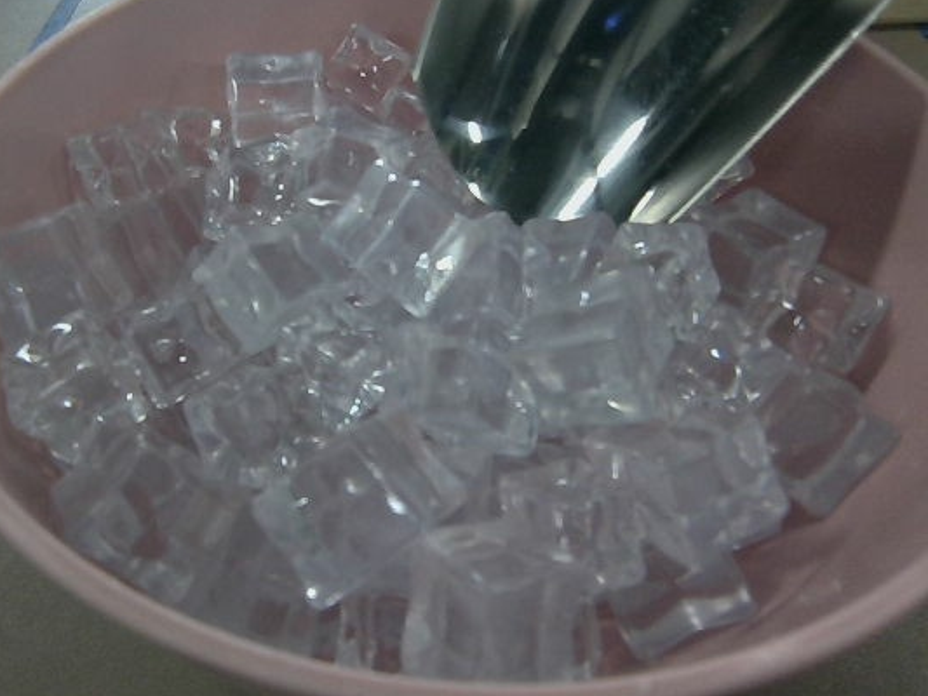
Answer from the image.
Do you know how wide the ice at (322,529) is?
A) 3.3 centimeters
B) 1.8 centimeters
Answer: A)
